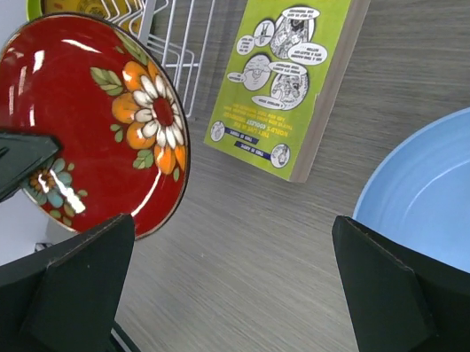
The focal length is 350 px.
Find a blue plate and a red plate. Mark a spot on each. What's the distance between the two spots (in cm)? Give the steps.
Blue plate: at (450, 190), depth ≈ 23.8 cm
Red plate: at (96, 123), depth ≈ 24.5 cm
Offset in the image plane ≈ 25.1 cm
Depth offset = 24.5 - 23.8 = 0.7 cm
Distance = √(offset in the image plane² + depth offset²) = √(25.1² + 0.7²) = 25.1 cm
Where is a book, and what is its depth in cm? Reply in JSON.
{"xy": [294, 58], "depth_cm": 31.6}
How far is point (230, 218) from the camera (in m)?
0.385
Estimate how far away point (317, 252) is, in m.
0.311
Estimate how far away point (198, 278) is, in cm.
41.1
